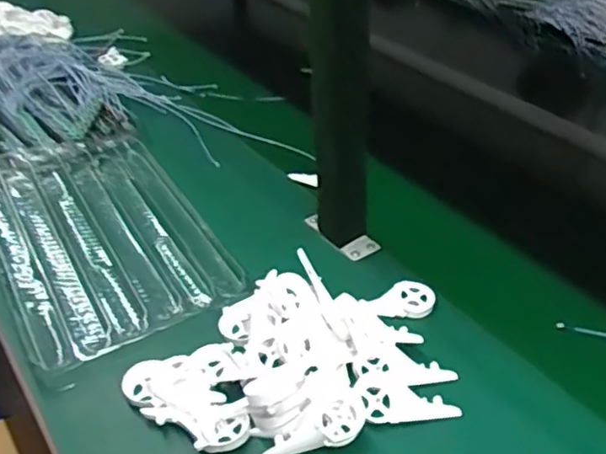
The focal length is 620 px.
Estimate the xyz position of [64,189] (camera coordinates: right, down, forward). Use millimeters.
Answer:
(-296, -46, 812)

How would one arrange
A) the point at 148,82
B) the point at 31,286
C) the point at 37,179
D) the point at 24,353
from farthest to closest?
the point at 148,82 > the point at 37,179 > the point at 31,286 > the point at 24,353

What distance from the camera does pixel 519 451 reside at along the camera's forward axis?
0.522 m

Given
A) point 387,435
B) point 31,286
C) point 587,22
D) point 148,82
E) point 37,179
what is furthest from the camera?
point 587,22

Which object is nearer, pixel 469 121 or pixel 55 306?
pixel 55 306

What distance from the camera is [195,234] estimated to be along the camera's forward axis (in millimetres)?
773

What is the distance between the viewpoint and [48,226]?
2.525ft

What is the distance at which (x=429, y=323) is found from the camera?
0.620m

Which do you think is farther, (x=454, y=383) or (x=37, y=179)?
(x=37, y=179)

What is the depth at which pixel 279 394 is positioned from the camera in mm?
518

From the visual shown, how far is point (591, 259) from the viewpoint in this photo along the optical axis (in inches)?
54.65

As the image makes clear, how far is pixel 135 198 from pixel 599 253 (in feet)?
3.487

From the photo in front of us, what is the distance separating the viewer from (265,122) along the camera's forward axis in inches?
43.38

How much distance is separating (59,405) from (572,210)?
1.161 metres

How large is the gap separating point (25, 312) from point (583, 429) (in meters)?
0.554

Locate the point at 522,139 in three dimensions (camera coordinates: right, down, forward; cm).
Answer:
(47.5, -19.0, 130.6)

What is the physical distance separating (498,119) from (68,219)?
905 millimetres

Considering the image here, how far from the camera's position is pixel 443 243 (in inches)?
29.70

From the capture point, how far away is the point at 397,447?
0.530 metres

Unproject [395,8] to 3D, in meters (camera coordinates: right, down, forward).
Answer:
(0.217, -0.509, 1.441)

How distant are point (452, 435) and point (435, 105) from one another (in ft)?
2.846

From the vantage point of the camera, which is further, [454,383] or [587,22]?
[587,22]

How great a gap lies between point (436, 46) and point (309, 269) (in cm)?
117.6
